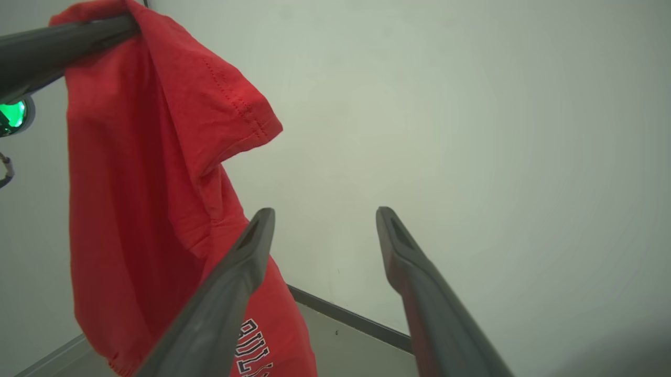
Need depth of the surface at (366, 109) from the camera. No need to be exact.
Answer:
44 centimeters
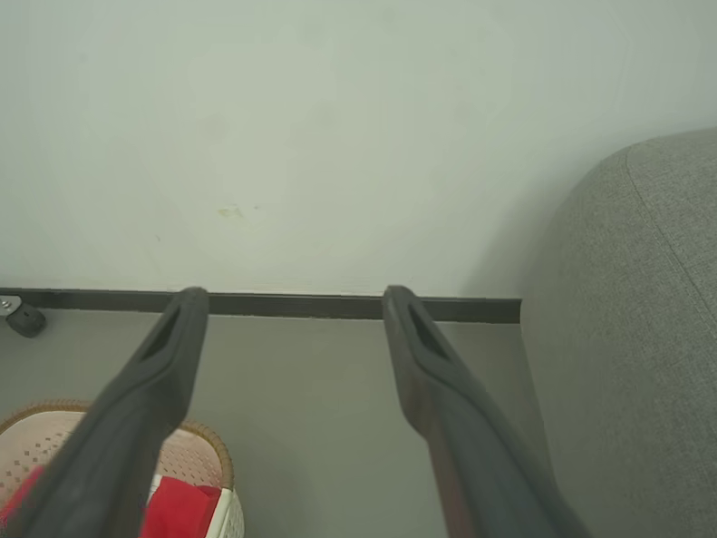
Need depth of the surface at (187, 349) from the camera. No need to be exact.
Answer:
9 centimeters
